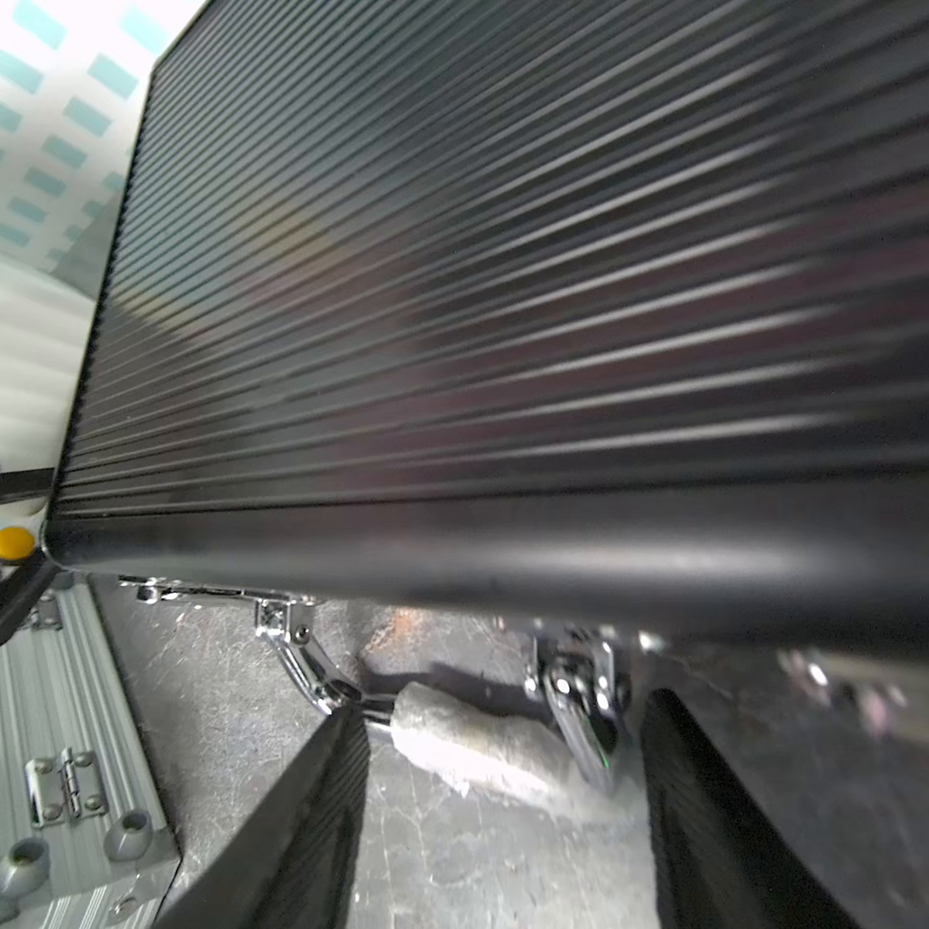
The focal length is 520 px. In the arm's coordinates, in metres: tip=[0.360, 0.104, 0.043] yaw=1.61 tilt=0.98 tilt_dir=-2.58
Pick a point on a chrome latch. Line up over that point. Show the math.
Chrome latch: at (577, 701)
Going straight down, the gripper lands at: (561, 733)
Error right in the picture ≈ 0.005 m
Error up in the picture ≈ 0.007 m
Picture right, in the arm's axes = (cos(yaw), sin(yaw)) = (cos(1.61), sin(1.61)) = (-0.039, 0.999)
Picture up, in the arm's axes = (-sin(yaw), cos(yaw)) = (-0.999, -0.039)
Move = error right × picture right + error up × picture up = 0.005 × (-0.039, 0.999) + 0.007 × (-0.999, -0.039) = (-0.007, 0.005) m
New position = tip + move = (0.360, 0.104) + (-0.007, 0.005) = (0.353, 0.109) m
Length of the move = √((-0.007)² + 0.005²) = 0.009 m
Lined up before moving (within 0.02 m)? 0.009 < 0.02, so yes
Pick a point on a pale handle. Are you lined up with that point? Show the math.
Pale handle: at (464, 742)
Going straight down, the gripper lands at: (561, 733)
Error right in the picture ≈ -0.028 m
Error up in the picture ≈ -0.004 m
Picture right, in the arm's axes = (cos(yaw), sin(yaw)) = (cos(1.61), sin(1.61)) = (-0.039, 0.999)
Picture up, in the arm's axes = (-sin(yaw), cos(yaw)) = (-0.999, -0.039)
Move = error right × picture right + error up × picture up = -0.028 × (-0.039, 0.999) + (-0.004) × (-0.999, -0.039) = (0.005, -0.028) m
New position = tip + move = (0.360, 0.104) + (0.005, -0.028) = (0.365, 0.076) m
Length of the move = √(0.005² + (-0.028)²) = 0.028 m
Lined up (within 0.02 m)? 0.028 ≥ 0.02, so no
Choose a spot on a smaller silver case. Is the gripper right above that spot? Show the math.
Smaller silver case: at (29, 725)
Going straight down, the gripper lands at: (561, 733)
Error right in the picture ≈ -0.241 m
Error up in the picture ≈ -0.015 m
Picture right, in the arm's axes = (cos(yaw), sin(yaw)) = (cos(1.61), sin(1.61)) = (-0.039, 0.999)
Picture up, in the arm's axes = (-sin(yaw), cos(yaw)) = (-0.999, -0.039)
Move = error right × picture right + error up × picture up = -0.241 × (-0.039, 0.999) + (-0.015) × (-0.999, -0.039) = (0.024, -0.240) m
New position = tip + move = (0.360, 0.104) + (0.024, -0.240) = (0.384, -0.136) m
Length of the move = √(0.024² + (-0.240)²) = 0.241 m
Lined up (within 0.02 m)? 0.241 ≥ 0.02, so no
